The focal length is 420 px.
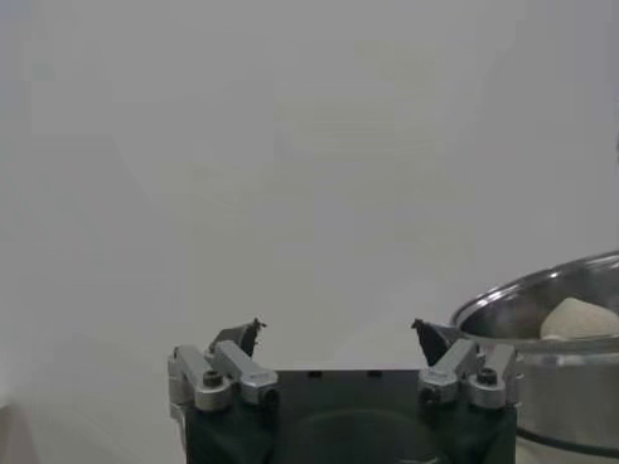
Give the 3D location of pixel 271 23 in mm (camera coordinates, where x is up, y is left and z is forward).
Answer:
(334, 61, 664)

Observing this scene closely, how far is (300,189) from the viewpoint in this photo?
2.178 feet

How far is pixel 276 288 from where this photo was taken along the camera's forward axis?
2.181 feet

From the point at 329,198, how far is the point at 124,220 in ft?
1.088

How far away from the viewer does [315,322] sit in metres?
0.664

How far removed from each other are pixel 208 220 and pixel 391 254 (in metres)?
0.297

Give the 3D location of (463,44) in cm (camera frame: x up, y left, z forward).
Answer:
(30.2, -24.8, 66.3)

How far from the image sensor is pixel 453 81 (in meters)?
0.663

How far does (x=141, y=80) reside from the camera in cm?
66.6

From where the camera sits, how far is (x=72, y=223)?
67.0 cm

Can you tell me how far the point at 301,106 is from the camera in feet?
2.178

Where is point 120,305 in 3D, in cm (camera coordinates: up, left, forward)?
(-11.9, 30.5, 67.0)

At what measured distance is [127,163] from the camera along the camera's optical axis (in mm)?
668

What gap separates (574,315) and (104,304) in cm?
65.1

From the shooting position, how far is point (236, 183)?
0.665 meters

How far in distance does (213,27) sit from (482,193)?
50.6 centimetres

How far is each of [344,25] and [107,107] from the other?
15.86 inches

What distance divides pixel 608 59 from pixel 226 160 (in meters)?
0.644
